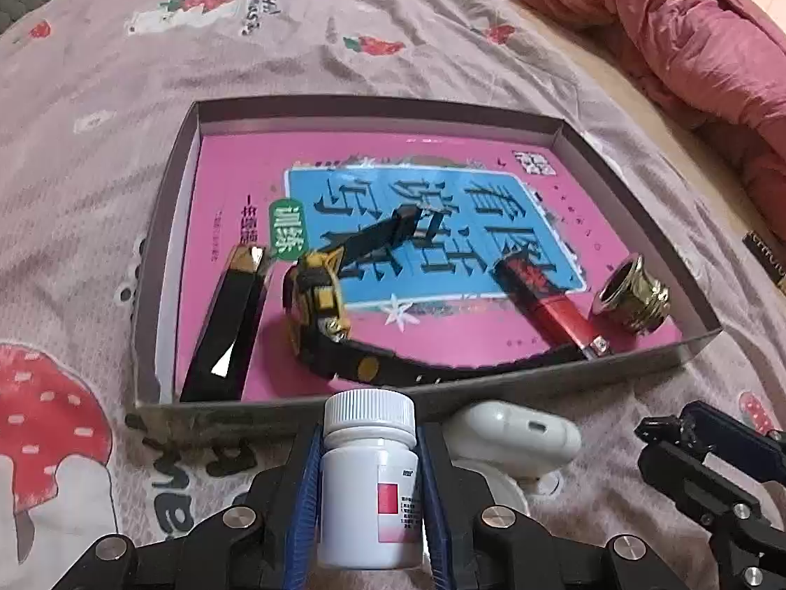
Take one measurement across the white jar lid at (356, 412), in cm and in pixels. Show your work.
Real size ≈ 2.3 cm
Opposite edges: (324, 411), (414, 415)
Size in the image = √((414 - 324)² + (415 - 411)²) = 90 px
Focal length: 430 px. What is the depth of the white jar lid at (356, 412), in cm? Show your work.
Depth = focal length · real size / size in the image = 430 · 2.3 / 90 = 11.0 cm
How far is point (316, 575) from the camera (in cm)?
13.9
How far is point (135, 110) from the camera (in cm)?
27.8
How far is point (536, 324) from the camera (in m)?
0.21
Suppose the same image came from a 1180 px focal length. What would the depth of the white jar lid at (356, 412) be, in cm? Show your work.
Depth = focal length · real size / size in the image = 1180 · 2.3 / 90 = 30.2 cm
